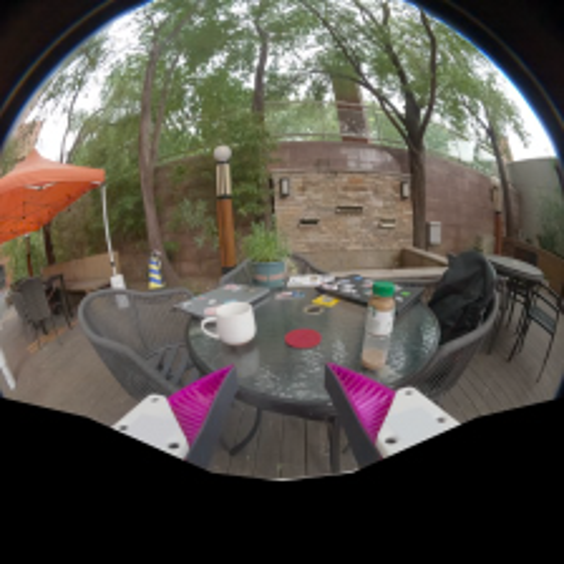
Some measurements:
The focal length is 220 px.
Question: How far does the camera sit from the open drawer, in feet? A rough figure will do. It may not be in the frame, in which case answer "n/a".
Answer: n/a

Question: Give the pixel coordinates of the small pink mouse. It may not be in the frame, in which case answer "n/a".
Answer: n/a

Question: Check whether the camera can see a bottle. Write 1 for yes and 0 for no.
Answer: 1

